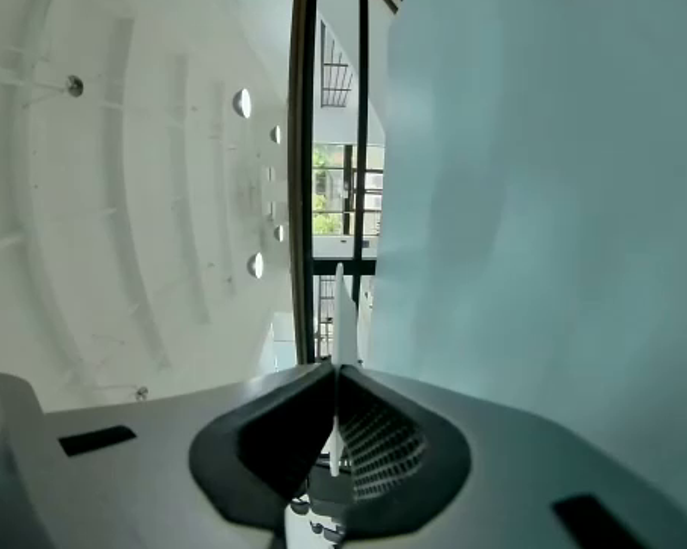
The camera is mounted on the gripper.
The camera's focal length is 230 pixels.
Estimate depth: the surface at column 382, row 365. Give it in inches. Close to 23.1 inches.
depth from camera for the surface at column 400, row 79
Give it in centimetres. 37.7 centimetres or so.
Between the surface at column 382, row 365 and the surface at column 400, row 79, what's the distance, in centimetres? Somewhere around 68.3 centimetres.
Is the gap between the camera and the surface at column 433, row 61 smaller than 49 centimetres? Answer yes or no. Yes
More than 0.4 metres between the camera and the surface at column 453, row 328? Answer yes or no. No
